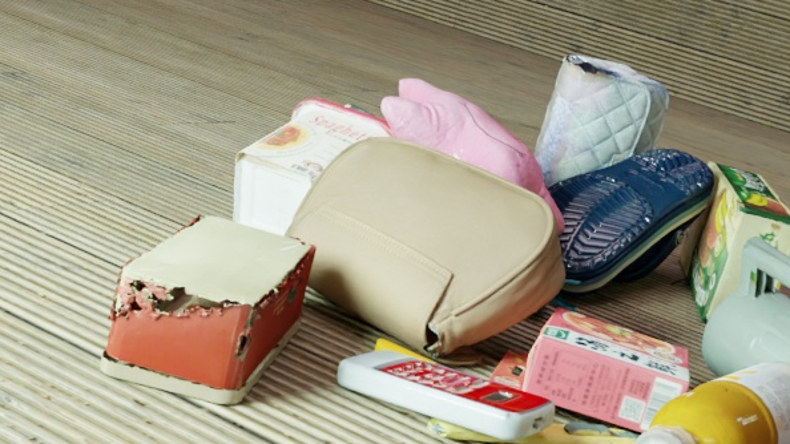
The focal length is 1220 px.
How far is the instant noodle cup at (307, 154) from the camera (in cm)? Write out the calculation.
Edge pixels: (233, 220), (354, 109)
True size across the view ~ 13.9 cm
Size in pixels = sqrt((354 - 233)**2 + (220 - 109)**2) = 164 px
Distance from the camera = focal length * true size / size in pixels = 1220 * 13.9 / 164 = 103.4 cm
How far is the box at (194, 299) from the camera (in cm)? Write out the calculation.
Edge pixels: (118, 277), (297, 324)
True size across the view ~ 11.5 cm
Size in pixels = sqrt((297 - 118)**2 + (324 - 277)**2) = 185 px
Distance from the camera = focal length * true size / size in pixels = 1220 * 11.5 / 185 = 75.8 cm
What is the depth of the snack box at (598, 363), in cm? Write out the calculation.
Edge pixels: (535, 338), (688, 389)
True size across the view ~ 11.1 cm
Size in pixels = sqrt((688 - 535)**2 + (389 - 338)**2) = 161 px
Distance from the camera = focal length * true size / size in pixels = 1220 * 11.1 / 161 = 84.1 cm
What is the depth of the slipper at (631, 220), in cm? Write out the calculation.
Edge pixels: (560, 238), (713, 186)
True size across the view ~ 15.5 cm
Size in pixels = sqrt((713 - 560)**2 + (238 - 186)**2) = 162 px
Distance from the camera = focal length * true size / size in pixels = 1220 * 15.5 / 162 = 116.7 cm
